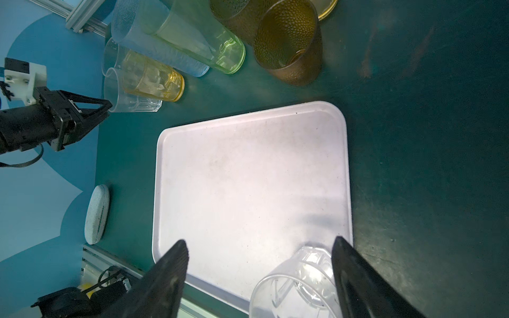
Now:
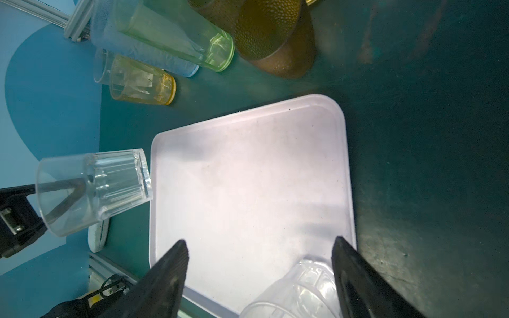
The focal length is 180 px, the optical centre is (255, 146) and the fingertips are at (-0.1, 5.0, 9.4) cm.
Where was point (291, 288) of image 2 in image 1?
[297, 265]
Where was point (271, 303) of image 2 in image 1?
[282, 275]
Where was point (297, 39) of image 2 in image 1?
[311, 54]
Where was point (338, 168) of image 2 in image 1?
[339, 166]
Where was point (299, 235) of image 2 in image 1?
[301, 225]
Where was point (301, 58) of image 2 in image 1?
[311, 69]
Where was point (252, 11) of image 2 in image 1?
[269, 25]
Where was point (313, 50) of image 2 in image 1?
[320, 62]
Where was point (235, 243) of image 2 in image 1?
[241, 233]
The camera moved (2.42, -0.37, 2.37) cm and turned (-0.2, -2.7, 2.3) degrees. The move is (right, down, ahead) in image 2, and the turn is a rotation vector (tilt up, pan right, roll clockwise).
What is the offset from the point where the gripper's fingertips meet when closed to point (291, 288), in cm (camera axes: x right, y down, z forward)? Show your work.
Match in image 1: (297, 265)
Lens distortion: small
With the camera's turn undone = (297, 265) rotated by (0.2, 2.7, -2.3) degrees = (311, 264)
Shift in y = 264 - 288 = -24 px
Pixels from centre = 264 - 146 = 118 px
Depth = (focal length × move down - pixels from centre × move ahead) / shift = (180 × (-0.37) - 118 × 2.37) / (-24) = (-66.6 - 279.66) / (-24) = -346.26 / (-24) = 14.4 cm
Right of the camera ≈ 2.9 cm
Down from the camera ≈ 10.7 cm
From the fingertips = (right, down, depth) - fingertips = (2.9, 10.7, 14.4) - (-0.1, 5.0, 9.4) = (3.0, 5.7, 5.0) cm
If I closed now, would that point be between the fingertips? no
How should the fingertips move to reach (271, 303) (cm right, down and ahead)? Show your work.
Match in image 1: (282, 275)
Lens distortion: small
With the camera's turn undone = (282, 275) rotated by (0.2, 2.7, -2.3) degrees = (296, 274)
Shift in y = 274 - 303 = -29 px
Pixels from centre = 274 - 146 = 128 px
Depth = (focal length × move down - pixels from centre × move ahead) / shift = (180 × (-0.37) - 128 × 2.37) / (-29) = (-66.6 - 303.36) / (-29) = -369.96 / (-29) = 12.8 cm
Right of the camera ≈ 1.1 cm
Down from the camera ≈ 10.6 cm
From the fingertips = (right, down, depth) - fingertips = (1.1, 10.6, 12.8) - (-0.1, 5.0, 9.4) = (1.2, 5.6, 3.4) cm
If I closed now, would that point be between the fingertips? no
